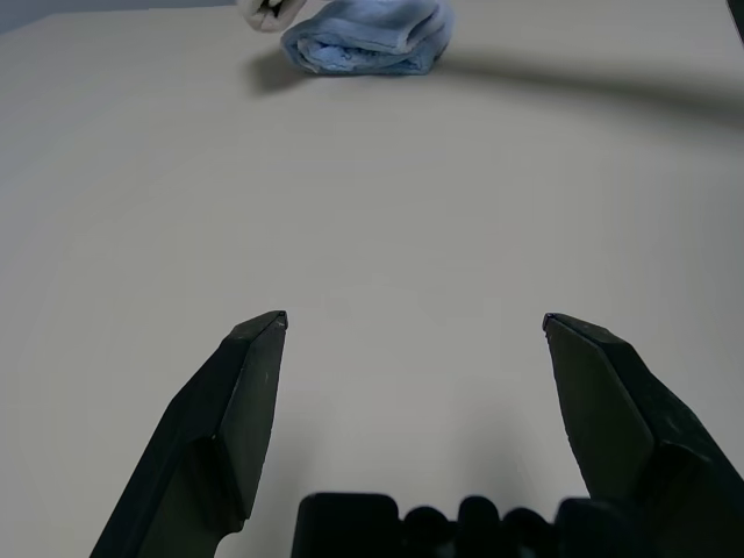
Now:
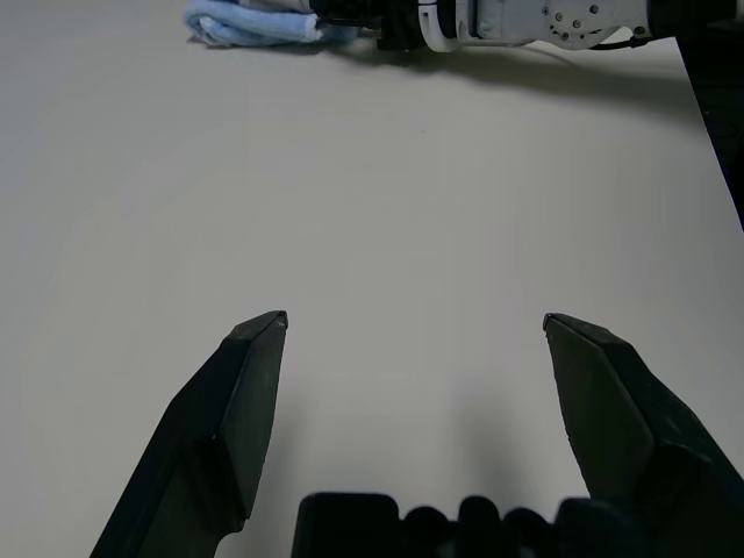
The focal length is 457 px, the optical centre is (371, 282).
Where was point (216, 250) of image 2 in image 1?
[309, 251]
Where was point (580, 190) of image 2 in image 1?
[675, 210]
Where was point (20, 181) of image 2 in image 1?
[134, 183]
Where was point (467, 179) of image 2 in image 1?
[555, 195]
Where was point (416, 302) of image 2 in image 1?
[504, 310]
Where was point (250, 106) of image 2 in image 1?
[340, 121]
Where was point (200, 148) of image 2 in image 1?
[294, 158]
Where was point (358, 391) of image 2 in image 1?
[446, 390]
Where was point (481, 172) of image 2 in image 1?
[570, 189]
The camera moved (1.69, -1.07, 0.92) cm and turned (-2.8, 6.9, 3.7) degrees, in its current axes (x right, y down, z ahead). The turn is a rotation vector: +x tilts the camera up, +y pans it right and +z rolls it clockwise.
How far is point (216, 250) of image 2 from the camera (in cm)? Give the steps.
In image 1: (309, 251)
Lens distortion: small
Corrected for the turn = (309, 251) rotated by (2.8, -6.9, -3.7) degrees = (249, 233)
Disparity in x = 249 - 216 = 33 px
Pixels from centre = 249 - 371 = -122 px
Depth = (focal length * move right - pixels from centre * move ahead) / disparity = (457 * 1.69 - (-122) * 0.92) / 33 = (772.33 - (-112.24)) / 33 = 884.57 / 33 = 26.8 cm
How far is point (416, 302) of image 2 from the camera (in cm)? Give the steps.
In image 1: (504, 310)
Lens distortion: small
Corrected for the turn = (504, 310) rotated by (2.8, -6.9, -3.7) degrees = (447, 281)
Disparity in x = 447 - 416 = 31 px
Pixels from centre = 447 - 371 = 76 px
Depth = (focal length * move right - pixels from centre * move ahead) / disparity = (457 * 1.69 - 76 * 0.92) / 31 = (772.33 - 69.92) / 31 = 702.41 / 31 = 22.7 cm
